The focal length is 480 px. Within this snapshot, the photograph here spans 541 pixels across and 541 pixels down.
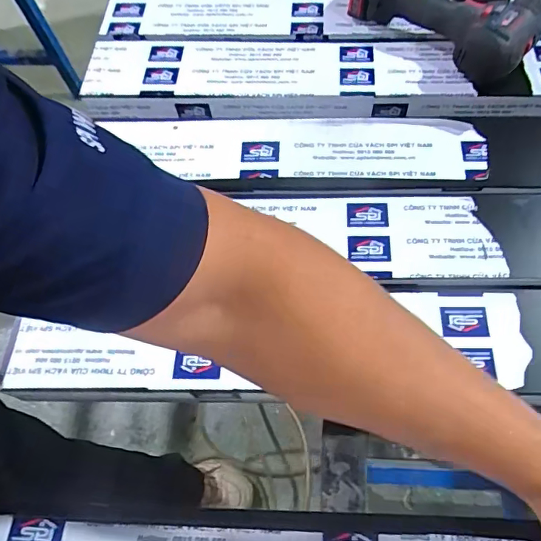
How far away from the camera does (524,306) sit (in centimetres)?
45.0

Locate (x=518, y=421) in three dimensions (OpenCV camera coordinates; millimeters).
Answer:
(148, 90, 279)

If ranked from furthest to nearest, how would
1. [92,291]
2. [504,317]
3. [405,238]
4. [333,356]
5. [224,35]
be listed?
[224,35] → [405,238] → [504,317] → [333,356] → [92,291]

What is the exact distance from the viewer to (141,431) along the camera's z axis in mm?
1341

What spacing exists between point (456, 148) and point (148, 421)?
1.127 m

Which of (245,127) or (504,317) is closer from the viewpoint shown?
(504,317)

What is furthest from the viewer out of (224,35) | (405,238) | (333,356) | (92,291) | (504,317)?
(224,35)

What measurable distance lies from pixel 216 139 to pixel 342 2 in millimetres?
293

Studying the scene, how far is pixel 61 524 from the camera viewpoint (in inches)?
15.81

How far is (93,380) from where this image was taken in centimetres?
45.2

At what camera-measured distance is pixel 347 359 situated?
0.267m

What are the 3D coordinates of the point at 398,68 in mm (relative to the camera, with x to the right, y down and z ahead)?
(163, -257, 596)

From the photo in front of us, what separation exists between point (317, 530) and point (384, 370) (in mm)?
186

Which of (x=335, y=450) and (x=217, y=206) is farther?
(x=335, y=450)

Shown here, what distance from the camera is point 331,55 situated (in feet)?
2.042

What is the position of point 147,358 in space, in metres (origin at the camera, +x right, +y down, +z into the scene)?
(-0.112, 0.080, 0.454)

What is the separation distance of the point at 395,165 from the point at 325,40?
230 mm

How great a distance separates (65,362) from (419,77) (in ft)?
1.687

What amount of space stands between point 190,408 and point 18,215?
48.01 inches

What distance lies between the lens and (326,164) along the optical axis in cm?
53.7

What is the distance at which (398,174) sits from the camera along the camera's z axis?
1.719ft

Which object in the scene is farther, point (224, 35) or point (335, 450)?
point (224, 35)

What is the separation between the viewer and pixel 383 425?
0.285 meters
